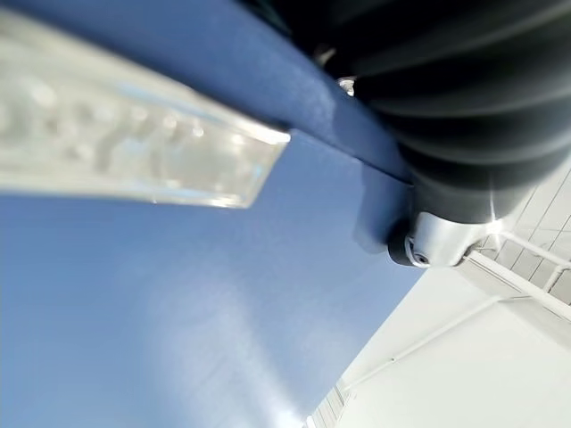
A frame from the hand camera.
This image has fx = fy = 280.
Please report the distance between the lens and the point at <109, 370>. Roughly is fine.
7 cm
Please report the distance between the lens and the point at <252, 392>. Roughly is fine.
12 cm
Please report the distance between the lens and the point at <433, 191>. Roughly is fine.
8 cm
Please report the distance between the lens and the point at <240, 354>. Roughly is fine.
11 cm
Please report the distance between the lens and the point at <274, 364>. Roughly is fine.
12 cm
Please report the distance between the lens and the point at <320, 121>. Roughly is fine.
6 cm
